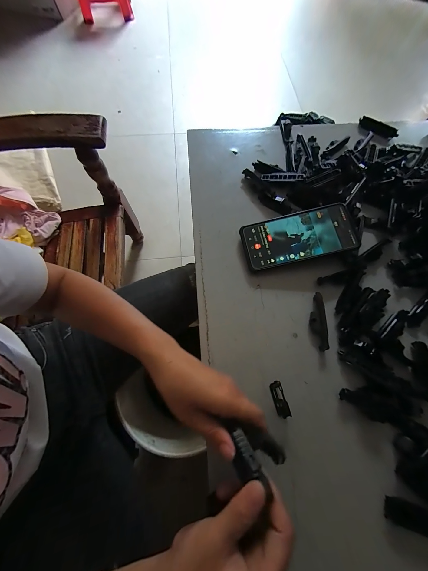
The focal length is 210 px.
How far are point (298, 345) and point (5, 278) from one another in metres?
0.345

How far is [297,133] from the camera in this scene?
43.4cm

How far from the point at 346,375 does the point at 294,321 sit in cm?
9.2

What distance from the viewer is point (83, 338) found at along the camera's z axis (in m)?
0.406

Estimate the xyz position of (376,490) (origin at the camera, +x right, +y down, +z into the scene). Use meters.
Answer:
(0.182, 0.230, 0.240)

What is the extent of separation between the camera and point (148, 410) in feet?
2.042

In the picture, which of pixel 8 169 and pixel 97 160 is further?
pixel 8 169

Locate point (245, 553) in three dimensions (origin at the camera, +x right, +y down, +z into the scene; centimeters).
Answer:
(2.3, 20.3, 16.2)

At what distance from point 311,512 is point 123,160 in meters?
1.544

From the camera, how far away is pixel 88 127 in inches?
19.99

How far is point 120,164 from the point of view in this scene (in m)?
1.237

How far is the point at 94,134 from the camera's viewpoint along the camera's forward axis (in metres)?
0.496

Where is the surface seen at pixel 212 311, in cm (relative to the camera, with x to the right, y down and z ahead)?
(-0.3, 3.9, 31.7)

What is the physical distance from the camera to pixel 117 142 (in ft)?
4.095

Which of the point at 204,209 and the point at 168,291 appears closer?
the point at 204,209

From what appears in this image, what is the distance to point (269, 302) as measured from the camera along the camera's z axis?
0.322 m

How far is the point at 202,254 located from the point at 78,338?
28.6 centimetres

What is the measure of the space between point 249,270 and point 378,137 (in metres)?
0.413

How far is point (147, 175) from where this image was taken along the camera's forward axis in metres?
1.282

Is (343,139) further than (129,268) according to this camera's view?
No

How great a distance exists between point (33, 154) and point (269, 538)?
1.680 meters

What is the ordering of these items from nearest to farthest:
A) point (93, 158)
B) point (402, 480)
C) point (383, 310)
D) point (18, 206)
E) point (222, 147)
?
1. point (402, 480)
2. point (383, 310)
3. point (222, 147)
4. point (93, 158)
5. point (18, 206)

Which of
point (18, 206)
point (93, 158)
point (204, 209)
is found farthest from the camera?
point (18, 206)
